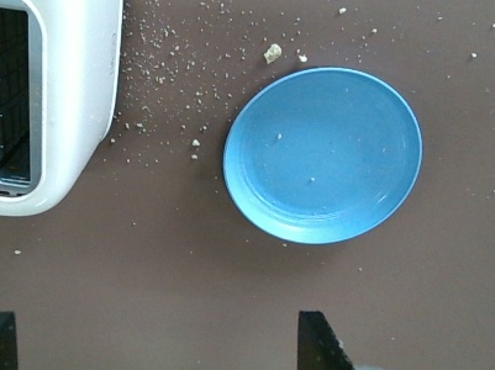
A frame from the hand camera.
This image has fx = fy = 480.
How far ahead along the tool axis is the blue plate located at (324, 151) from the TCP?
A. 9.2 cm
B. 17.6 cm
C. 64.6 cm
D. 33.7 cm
D
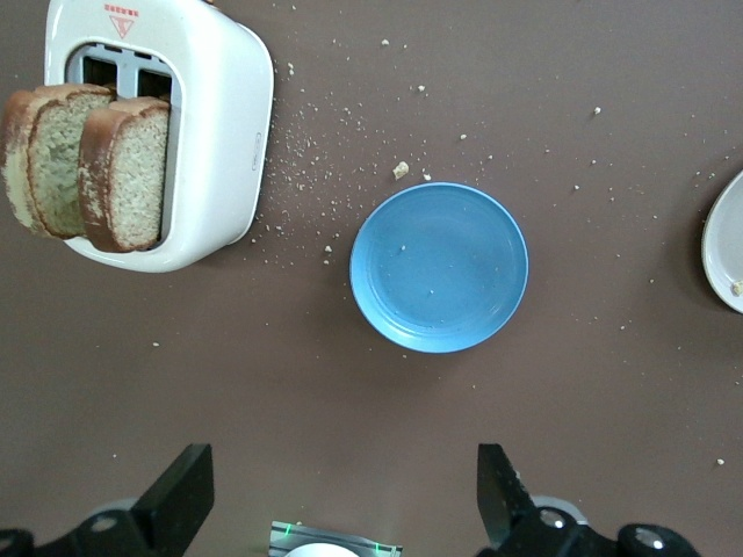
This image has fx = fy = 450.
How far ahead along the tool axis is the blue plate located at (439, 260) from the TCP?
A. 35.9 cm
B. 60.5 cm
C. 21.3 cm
A
